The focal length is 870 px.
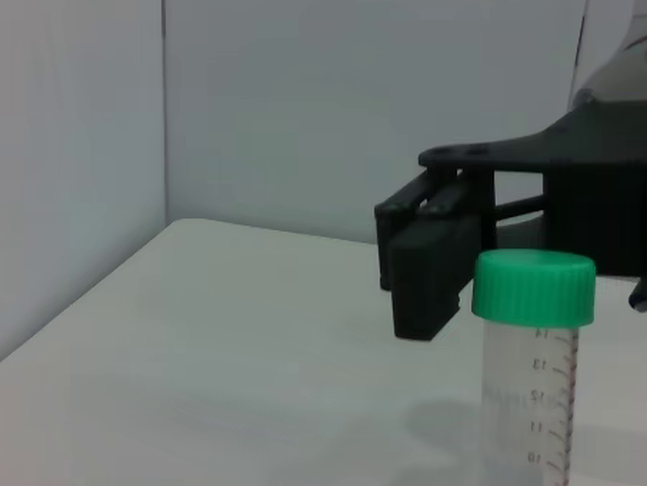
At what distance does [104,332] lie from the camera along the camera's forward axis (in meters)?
0.655

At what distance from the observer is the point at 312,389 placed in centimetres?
60.3

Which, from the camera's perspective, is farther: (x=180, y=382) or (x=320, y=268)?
(x=320, y=268)

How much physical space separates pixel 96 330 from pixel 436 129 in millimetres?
374

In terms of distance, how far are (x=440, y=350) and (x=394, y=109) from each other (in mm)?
263

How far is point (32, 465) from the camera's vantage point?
49.6 centimetres

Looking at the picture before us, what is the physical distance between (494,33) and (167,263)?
35.9 centimetres

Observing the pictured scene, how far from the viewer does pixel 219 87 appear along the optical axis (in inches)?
33.63

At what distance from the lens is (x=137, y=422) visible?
546 mm

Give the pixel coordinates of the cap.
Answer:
[534, 288]

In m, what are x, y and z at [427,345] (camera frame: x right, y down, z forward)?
(0.081, 0.080, 0.682)

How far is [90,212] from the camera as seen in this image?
0.725 metres

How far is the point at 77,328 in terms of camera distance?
658mm

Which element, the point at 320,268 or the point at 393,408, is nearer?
the point at 393,408

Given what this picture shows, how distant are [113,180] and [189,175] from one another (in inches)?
5.46

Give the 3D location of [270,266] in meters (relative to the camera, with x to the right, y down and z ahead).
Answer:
(-0.049, 0.022, 0.804)

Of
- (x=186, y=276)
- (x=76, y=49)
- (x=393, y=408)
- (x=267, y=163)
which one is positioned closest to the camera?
(x=393, y=408)

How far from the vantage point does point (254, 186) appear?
88.6 cm
